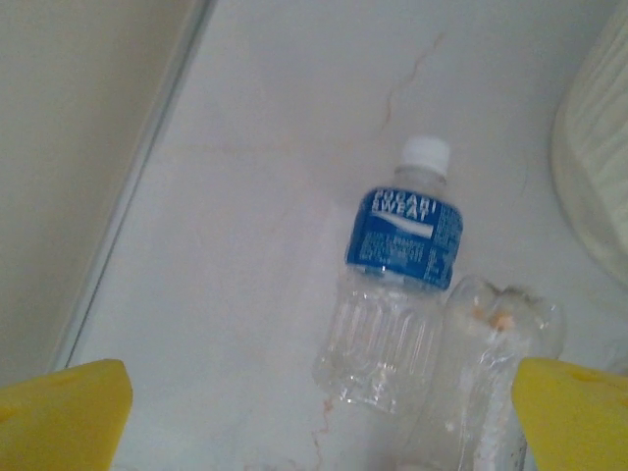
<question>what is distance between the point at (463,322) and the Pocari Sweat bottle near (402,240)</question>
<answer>84 millimetres</answer>
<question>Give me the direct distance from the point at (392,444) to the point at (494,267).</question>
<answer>131 millimetres</answer>
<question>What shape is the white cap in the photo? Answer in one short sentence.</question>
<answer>The white cap is a short cylinder.</answer>
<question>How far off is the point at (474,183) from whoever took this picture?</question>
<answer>265 millimetres</answer>
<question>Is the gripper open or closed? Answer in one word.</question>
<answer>Open</answer>
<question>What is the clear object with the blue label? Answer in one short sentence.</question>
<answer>It is a plastic drink bottle.</answer>
